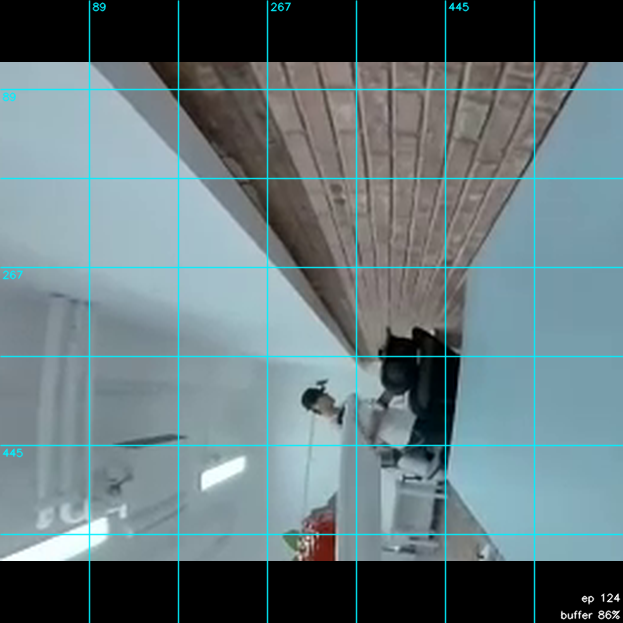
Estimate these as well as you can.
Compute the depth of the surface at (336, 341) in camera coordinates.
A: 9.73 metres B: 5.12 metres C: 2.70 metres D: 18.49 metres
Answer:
C
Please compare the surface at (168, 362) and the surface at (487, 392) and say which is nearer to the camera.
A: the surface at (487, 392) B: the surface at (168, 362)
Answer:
A
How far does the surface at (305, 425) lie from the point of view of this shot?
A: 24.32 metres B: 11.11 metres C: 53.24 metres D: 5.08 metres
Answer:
D
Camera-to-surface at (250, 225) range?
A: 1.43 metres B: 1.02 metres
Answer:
B
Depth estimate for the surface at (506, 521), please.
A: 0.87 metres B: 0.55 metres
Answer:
B
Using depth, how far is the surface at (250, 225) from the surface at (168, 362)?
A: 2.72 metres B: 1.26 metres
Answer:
A
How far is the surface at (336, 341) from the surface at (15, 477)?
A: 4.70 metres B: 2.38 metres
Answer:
B
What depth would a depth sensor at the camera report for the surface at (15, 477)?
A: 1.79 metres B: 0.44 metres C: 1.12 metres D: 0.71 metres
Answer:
A
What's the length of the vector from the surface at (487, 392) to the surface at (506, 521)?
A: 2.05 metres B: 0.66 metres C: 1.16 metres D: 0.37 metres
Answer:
D
